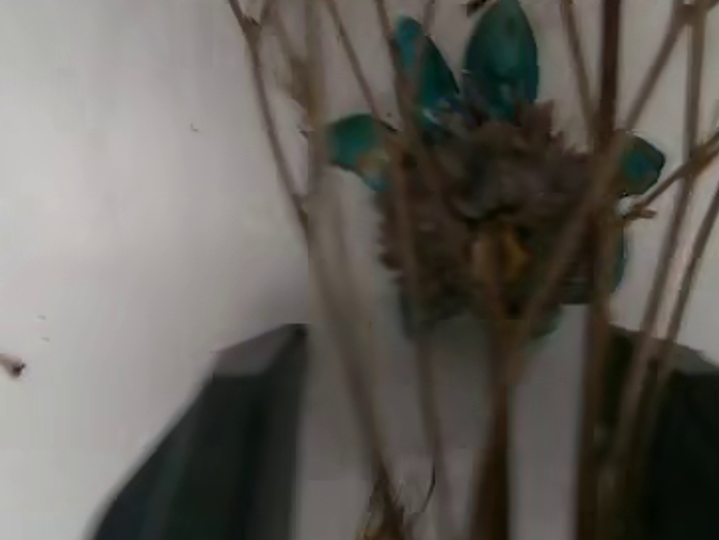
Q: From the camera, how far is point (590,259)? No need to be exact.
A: around 11 cm
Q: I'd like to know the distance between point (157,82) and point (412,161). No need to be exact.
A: around 4 cm
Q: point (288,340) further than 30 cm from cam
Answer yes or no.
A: no
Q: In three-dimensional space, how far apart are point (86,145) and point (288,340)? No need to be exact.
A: around 5 cm
